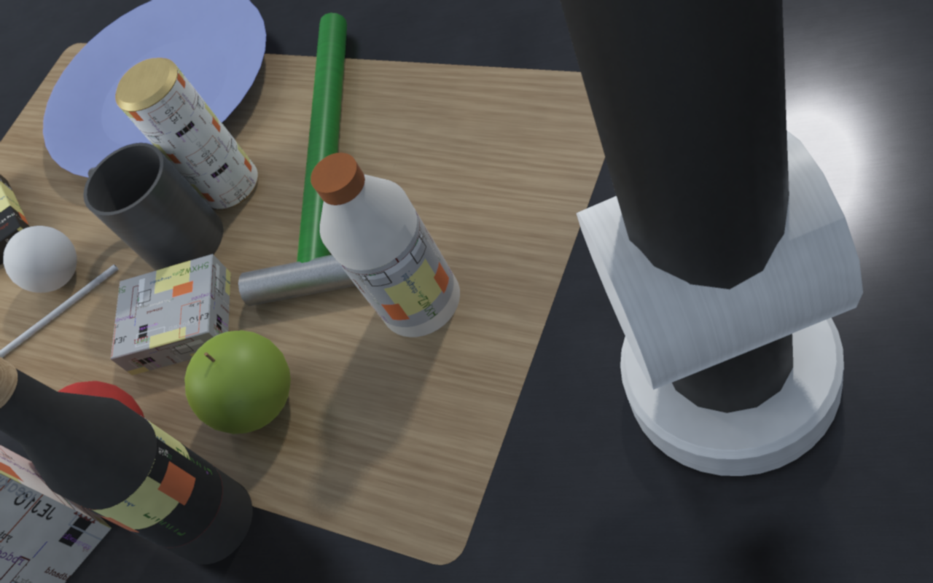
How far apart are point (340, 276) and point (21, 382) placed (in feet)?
0.865

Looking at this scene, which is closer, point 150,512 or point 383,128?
point 150,512

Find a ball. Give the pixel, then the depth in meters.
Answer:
(40, 259), 0.764 meters

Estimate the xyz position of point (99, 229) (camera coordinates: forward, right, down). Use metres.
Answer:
(0.831, -0.328, -0.056)

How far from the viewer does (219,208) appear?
0.790 meters

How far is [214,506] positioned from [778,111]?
0.421m

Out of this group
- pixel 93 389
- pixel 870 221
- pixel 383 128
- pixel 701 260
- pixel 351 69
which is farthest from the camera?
pixel 351 69

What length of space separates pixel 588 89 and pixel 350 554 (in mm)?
370

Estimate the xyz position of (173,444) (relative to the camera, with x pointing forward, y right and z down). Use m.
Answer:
(0.564, -0.177, 0.093)

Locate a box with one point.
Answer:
(170, 314)

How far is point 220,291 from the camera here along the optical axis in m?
0.727

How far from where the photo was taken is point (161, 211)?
713mm

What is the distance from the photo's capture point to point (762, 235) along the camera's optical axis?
397 mm

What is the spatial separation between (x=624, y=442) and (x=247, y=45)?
53.9 cm

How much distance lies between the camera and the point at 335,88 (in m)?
0.802

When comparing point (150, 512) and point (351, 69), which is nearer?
point (150, 512)

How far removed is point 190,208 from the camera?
29.06 inches

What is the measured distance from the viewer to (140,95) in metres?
0.689

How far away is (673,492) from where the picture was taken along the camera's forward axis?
553mm
